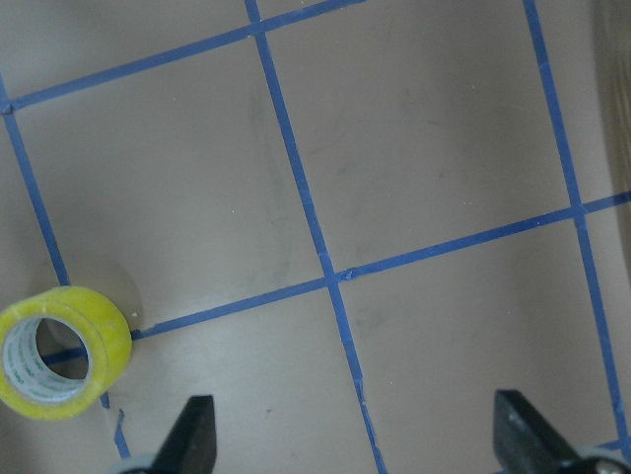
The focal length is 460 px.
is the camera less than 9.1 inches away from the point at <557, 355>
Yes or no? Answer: No.
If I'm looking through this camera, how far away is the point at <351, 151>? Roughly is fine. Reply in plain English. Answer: From the viewpoint of this photo, the point at <351, 151> is 16 inches away.
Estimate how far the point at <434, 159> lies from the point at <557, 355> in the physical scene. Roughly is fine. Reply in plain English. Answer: Straight-line distance, the point at <557, 355> to the point at <434, 159>: 9 inches.
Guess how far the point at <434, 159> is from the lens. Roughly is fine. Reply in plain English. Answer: Relative to the camera, the point at <434, 159> sits at a depth of 17 inches.
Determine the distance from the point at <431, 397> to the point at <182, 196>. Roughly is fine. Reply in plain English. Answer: The distance from the point at <431, 397> to the point at <182, 196> is 12 inches.
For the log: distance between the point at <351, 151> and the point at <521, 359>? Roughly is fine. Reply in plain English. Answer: The actual distance between the point at <351, 151> and the point at <521, 359> is close to 10 inches.
